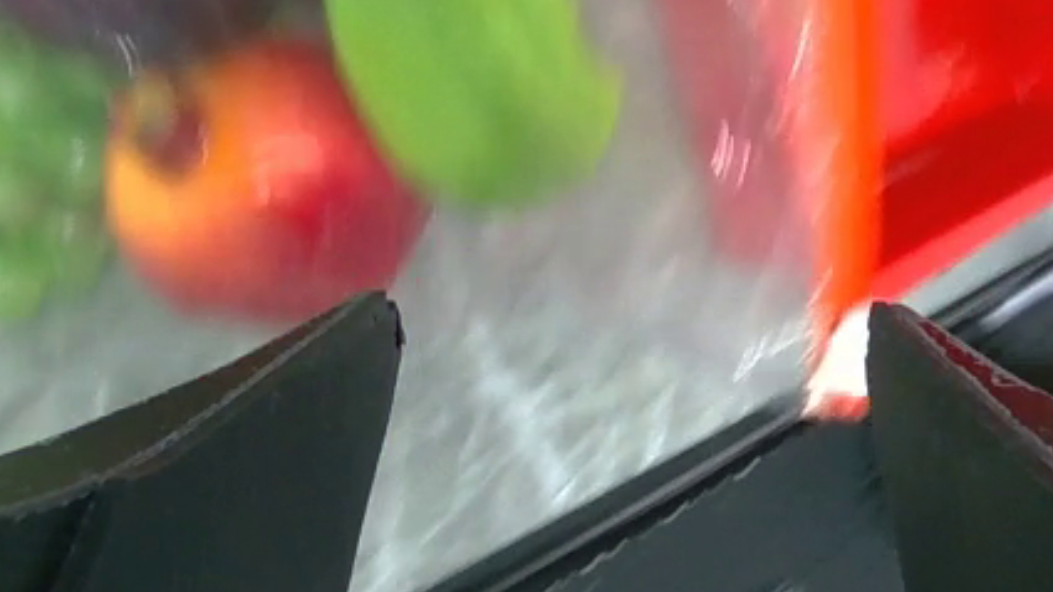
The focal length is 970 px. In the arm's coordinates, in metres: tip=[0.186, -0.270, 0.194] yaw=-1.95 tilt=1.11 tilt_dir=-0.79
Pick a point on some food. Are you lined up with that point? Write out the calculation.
Food: pixel (258, 204)
Going straight down, the gripper lands at: (263, 297)
Offset right in the picture ≈ -0.026 m
Offset up in the picture ≈ 0.022 m
Picture right, in the arm's axes = (cos(yaw), sin(yaw)) = (cos(-1.95), sin(-1.95)) = (-0.370, -0.929)
Picture up, in the arm's axes = (-sin(yaw), cos(yaw)) = (0.929, -0.370)
Move = offset right * picture right + offset up * picture up = -0.026 * (-0.370, -0.929) + 0.022 * (0.929, -0.370) = (0.030, 0.016) m
Target = tip + move = (0.186, -0.270) + (0.030, 0.016) = (0.216, -0.254) m
Distance to move = sqrt(0.030^2 + 0.016^2) = 0.034 m
Lined up (within 0.02 m)? 0.034 >= 0.02, so no
